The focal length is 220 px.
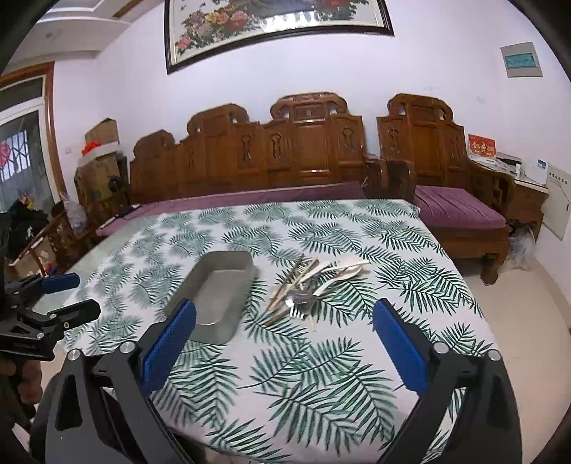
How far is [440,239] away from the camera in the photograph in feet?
2.745

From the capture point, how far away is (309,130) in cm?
134.2

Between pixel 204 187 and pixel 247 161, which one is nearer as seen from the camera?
pixel 247 161

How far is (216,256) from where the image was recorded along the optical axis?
0.493m

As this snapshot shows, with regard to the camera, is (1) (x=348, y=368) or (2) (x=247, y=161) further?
(2) (x=247, y=161)

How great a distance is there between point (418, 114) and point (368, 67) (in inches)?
18.54

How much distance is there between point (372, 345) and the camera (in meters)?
0.287

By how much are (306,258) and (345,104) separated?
48.68 inches

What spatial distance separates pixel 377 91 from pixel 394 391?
1.612 meters

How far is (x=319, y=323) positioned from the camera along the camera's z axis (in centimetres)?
34.5

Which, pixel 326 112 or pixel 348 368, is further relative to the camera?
pixel 326 112

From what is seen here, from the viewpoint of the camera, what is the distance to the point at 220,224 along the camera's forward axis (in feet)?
2.491

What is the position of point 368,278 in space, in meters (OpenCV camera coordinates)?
(0.172, 0.076, 0.423)

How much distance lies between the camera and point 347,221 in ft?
2.161

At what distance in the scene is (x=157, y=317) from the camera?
1.268 feet

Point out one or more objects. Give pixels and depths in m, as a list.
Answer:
- empty grey rectangular metal tray (228, 264): 0.501 m

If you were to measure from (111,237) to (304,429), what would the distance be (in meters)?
1.142

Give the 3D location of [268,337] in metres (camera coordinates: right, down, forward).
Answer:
(-0.025, 0.156, 0.330)
